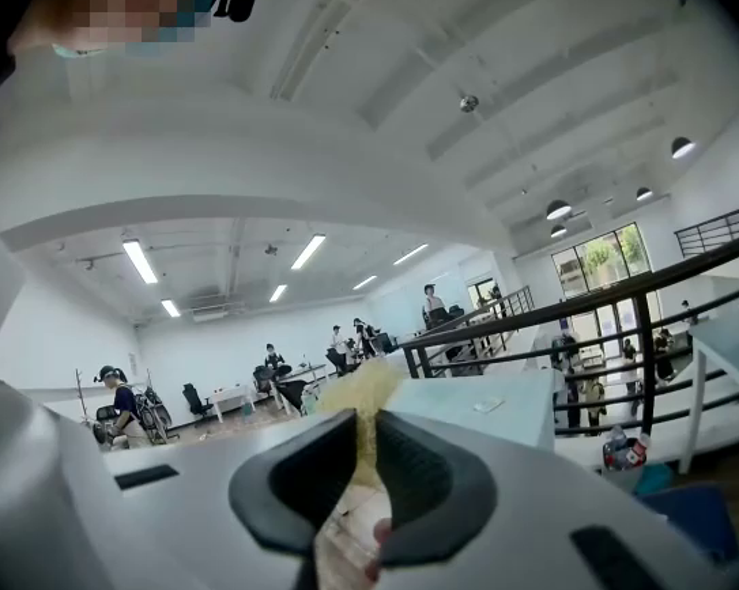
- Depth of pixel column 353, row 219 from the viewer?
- Estimated at 176.9 centimeters.
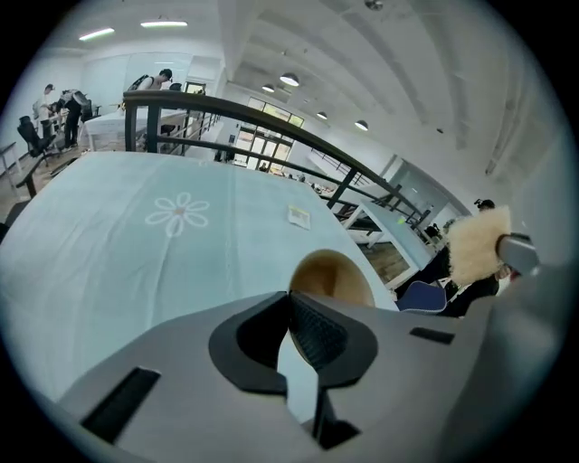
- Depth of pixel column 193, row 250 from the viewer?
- Estimated at 22.8 centimeters.
